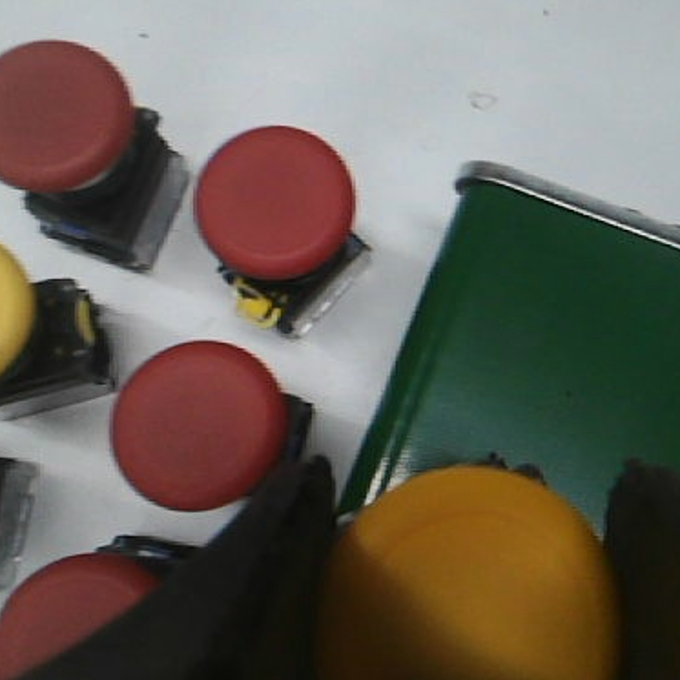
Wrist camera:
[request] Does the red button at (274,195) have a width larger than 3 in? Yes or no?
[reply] no
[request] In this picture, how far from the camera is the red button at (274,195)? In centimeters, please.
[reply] about 21.5 cm
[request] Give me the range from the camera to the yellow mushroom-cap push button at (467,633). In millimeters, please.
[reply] about 108 mm
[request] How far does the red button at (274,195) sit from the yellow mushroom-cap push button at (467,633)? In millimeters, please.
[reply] about 135 mm
